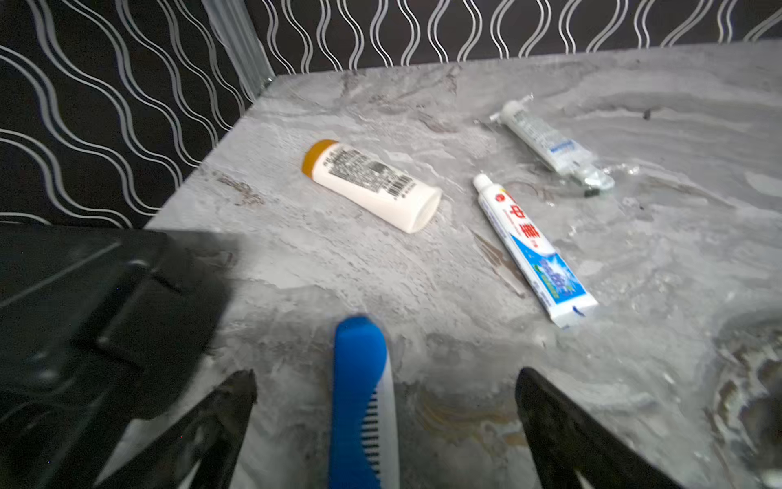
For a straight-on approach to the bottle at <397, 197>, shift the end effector 9mm to the right and 24mm up.
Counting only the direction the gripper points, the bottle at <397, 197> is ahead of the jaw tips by 112mm.
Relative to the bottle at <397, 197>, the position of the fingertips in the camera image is lower.
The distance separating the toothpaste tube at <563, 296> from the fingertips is 108mm.
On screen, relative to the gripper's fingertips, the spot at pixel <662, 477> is lower.
